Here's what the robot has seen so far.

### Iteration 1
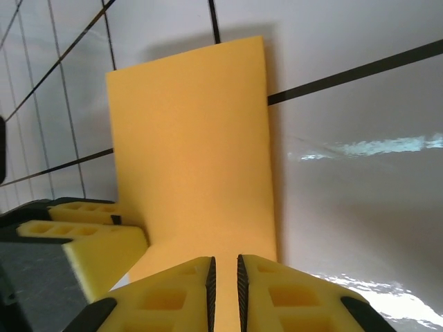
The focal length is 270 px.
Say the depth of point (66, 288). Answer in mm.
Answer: Approximately 131 mm

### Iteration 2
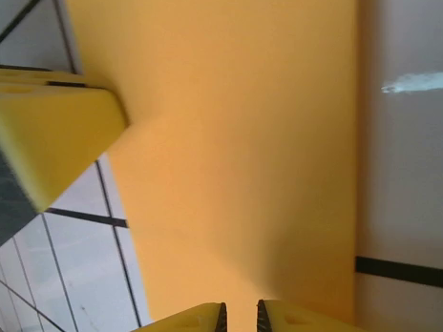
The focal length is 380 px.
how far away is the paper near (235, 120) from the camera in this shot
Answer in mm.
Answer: Approximately 97 mm
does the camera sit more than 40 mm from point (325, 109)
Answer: Yes
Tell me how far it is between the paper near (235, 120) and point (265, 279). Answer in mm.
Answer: Approximately 44 mm
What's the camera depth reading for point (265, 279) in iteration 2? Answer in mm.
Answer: Approximately 103 mm

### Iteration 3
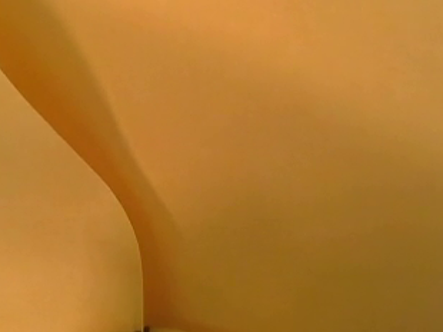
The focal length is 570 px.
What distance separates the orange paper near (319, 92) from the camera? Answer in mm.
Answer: Approximately 89 mm
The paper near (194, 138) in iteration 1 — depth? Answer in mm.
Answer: Approximately 128 mm
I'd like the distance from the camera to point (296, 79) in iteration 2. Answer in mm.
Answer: Approximately 81 mm

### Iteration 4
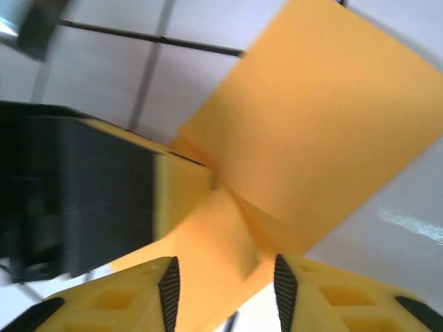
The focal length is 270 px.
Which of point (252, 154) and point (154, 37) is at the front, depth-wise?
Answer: Point (252, 154)
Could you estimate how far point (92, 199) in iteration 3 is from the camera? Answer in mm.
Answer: Approximately 92 mm
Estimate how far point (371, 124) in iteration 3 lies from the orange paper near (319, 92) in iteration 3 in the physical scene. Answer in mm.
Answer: Approximately 9 mm
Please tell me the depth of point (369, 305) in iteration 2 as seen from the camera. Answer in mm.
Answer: Approximately 82 mm
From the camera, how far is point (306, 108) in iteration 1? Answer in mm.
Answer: Approximately 107 mm
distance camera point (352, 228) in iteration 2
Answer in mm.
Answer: Approximately 80 mm
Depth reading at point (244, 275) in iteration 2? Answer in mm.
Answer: Approximately 109 mm
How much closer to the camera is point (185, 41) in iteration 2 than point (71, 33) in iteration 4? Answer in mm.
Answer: 96 mm
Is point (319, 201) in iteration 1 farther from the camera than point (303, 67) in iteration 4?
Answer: No
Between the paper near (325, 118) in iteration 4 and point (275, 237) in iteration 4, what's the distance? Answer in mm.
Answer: Approximately 63 mm
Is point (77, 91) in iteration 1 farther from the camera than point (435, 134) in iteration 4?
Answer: Yes
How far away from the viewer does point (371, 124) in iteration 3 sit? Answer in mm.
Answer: Approximately 88 mm
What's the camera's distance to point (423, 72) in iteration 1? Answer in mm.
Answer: Approximately 81 mm
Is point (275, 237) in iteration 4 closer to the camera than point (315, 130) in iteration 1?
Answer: No
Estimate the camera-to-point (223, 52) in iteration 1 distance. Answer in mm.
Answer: Approximately 116 mm
